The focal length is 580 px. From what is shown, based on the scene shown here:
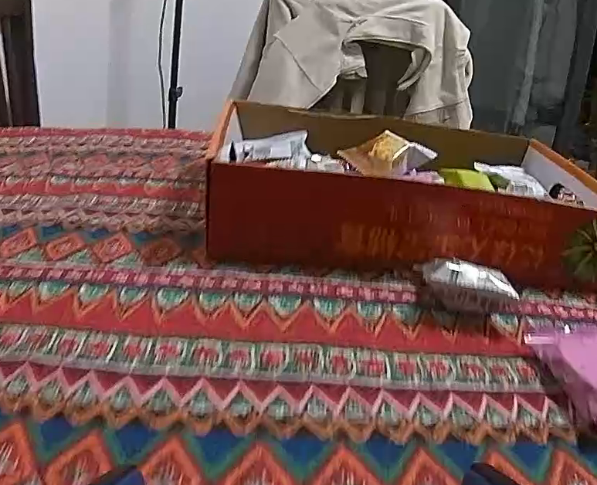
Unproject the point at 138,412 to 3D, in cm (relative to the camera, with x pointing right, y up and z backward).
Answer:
(-7.1, -7.3, -24.0)

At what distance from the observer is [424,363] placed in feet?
0.980

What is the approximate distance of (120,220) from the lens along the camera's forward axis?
0.429m

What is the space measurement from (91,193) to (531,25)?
8.066ft

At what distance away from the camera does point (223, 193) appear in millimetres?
362

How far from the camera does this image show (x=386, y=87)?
133.1 cm

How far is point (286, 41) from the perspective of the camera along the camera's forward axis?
1.265 meters

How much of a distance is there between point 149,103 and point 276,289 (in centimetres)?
172.7

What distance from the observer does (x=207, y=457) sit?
22.0 cm

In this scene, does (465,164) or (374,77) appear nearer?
(465,164)

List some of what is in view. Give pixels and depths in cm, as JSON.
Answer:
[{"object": "orange box", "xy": [409, 232], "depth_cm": 38.0}, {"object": "bench", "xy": [0, 356], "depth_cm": 26.3}]

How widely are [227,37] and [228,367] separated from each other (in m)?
1.747

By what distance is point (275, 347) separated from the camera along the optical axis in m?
0.297

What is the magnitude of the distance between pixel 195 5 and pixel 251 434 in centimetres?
180.9

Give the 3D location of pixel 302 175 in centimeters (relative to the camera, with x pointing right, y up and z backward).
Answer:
(0.2, 4.2, -35.9)

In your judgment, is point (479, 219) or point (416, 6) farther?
point (416, 6)

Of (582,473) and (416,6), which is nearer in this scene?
(582,473)

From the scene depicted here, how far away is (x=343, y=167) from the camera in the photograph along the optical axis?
0.491 m
